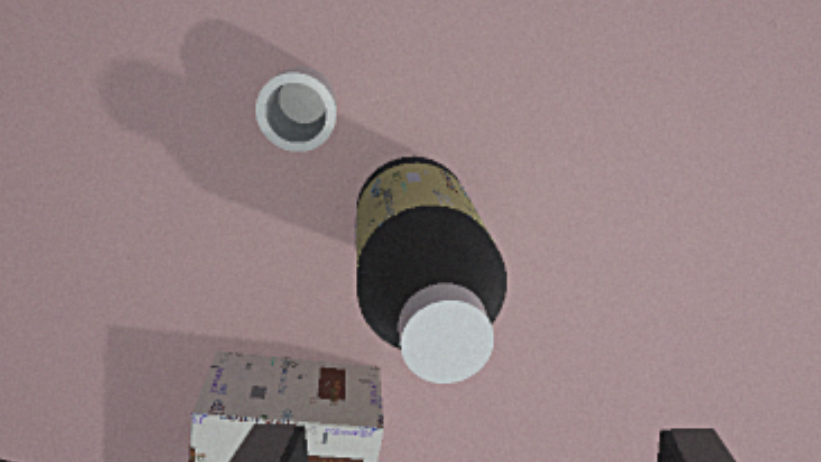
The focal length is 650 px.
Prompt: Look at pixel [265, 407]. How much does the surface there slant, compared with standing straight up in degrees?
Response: 1 degree.

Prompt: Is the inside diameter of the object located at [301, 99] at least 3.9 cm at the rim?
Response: No.

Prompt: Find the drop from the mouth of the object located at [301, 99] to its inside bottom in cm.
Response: 3.9 cm.

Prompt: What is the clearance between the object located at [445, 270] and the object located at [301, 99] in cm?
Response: 3.2 cm.

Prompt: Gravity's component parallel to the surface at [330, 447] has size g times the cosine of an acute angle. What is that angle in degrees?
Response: 90 degrees.

